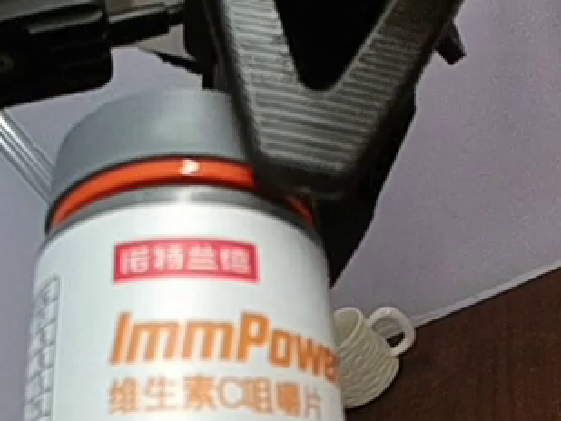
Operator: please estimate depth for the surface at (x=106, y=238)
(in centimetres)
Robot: 9 centimetres or so.
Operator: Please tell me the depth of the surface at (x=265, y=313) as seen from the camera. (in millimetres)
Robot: 83 millimetres from the camera.
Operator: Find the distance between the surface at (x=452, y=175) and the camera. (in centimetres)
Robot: Maybe 73 centimetres.
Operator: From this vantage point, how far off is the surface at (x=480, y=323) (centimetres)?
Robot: Depth: 70 centimetres.
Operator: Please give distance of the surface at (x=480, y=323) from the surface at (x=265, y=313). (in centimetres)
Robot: They're about 67 centimetres apart.
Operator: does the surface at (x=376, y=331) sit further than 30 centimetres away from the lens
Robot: Yes
